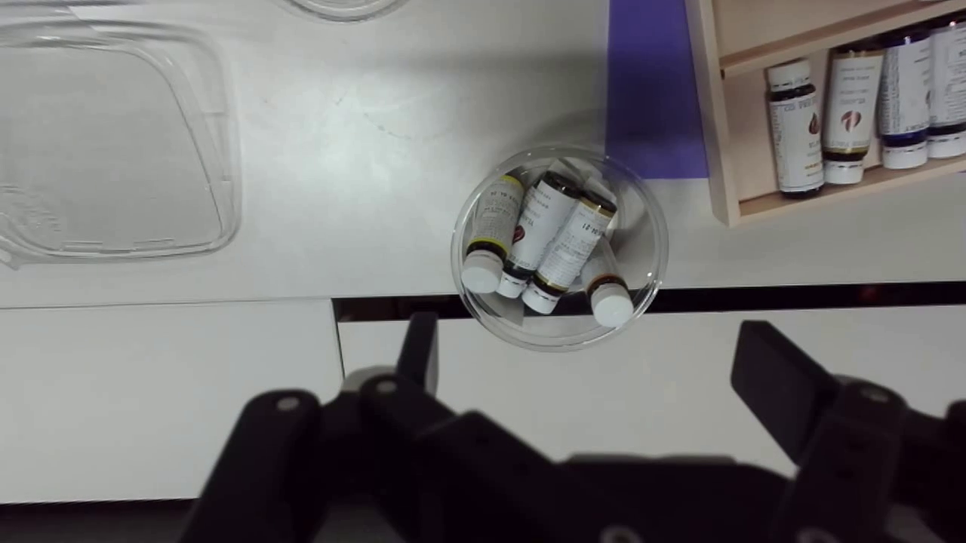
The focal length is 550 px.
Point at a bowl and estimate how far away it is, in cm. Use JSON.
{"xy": [538, 332], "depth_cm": 36.0}
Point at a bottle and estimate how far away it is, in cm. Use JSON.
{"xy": [793, 96], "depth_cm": 31.7}
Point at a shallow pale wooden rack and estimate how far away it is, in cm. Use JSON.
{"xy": [752, 35], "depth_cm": 32.3}
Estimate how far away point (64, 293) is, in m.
0.396
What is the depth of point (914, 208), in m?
0.368
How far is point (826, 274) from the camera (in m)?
0.386
